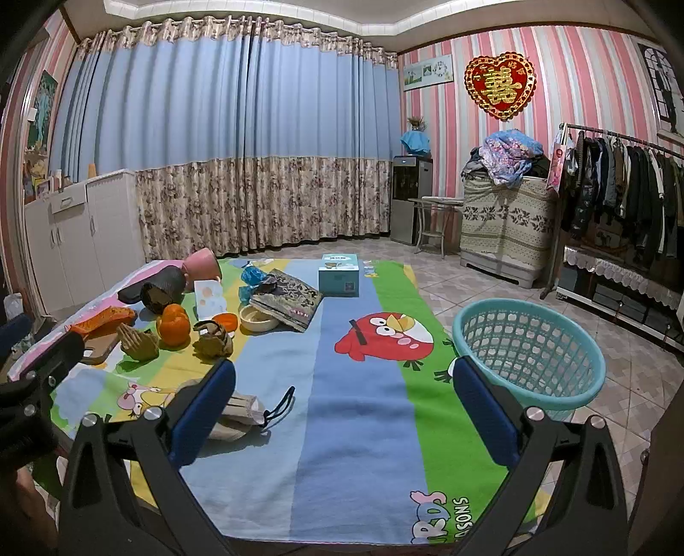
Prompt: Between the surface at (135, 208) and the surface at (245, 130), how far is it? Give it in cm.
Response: approx. 122.8cm

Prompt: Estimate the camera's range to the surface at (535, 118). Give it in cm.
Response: approx. 157.4cm

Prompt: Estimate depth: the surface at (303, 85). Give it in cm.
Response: approx. 218.8cm

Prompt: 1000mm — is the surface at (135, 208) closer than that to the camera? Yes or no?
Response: no

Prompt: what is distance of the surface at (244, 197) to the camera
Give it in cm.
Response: approx. 229.1cm

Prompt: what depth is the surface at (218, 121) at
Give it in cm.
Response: approx. 190.1cm

